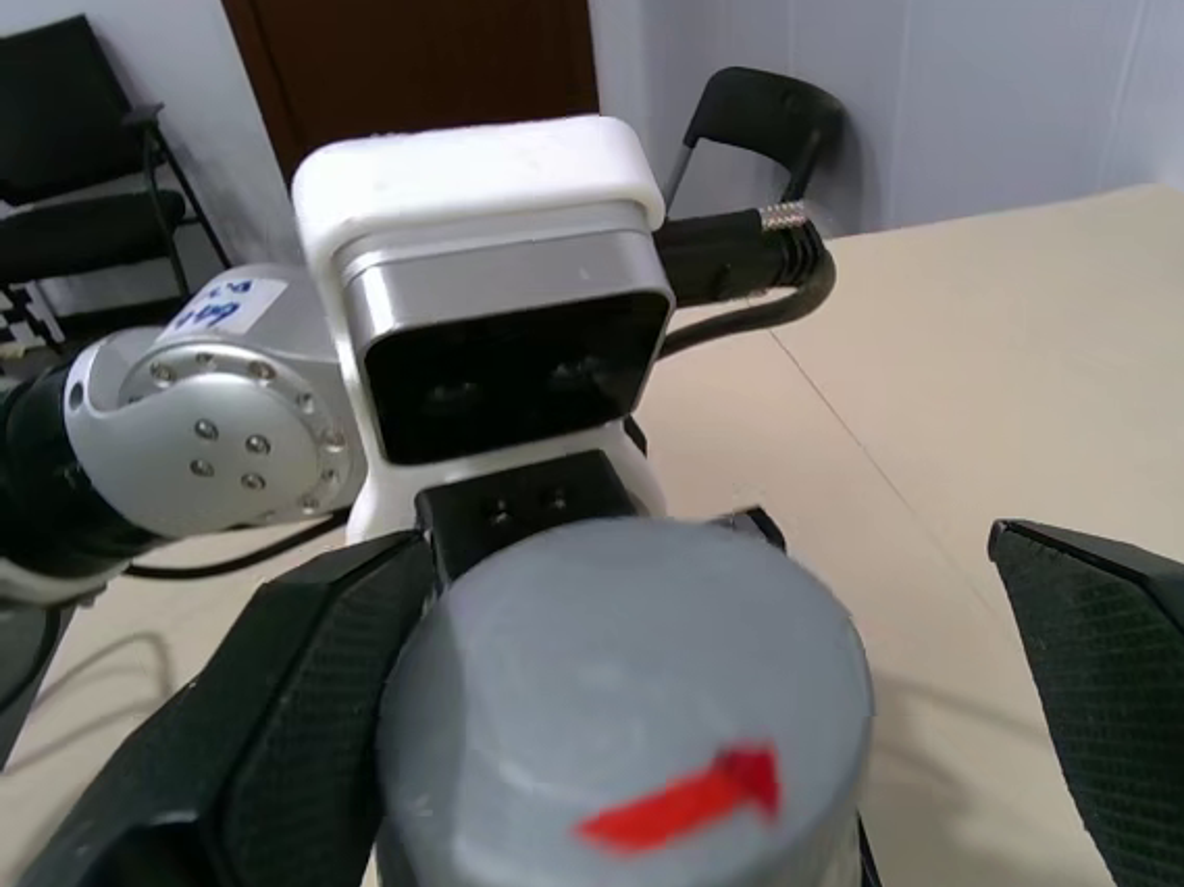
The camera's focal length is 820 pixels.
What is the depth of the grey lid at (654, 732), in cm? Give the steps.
Actual span ≈ 4.7 cm
Endpoints: (381, 732), (868, 732)
Span in the image = 868 - 381 = 487 px
Distance = focal length * actual span / span in the image = 820 * 4.7 / 487 = 7.9 cm
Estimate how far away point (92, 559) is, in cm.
21.6
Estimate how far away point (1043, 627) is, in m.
0.091
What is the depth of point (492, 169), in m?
0.104
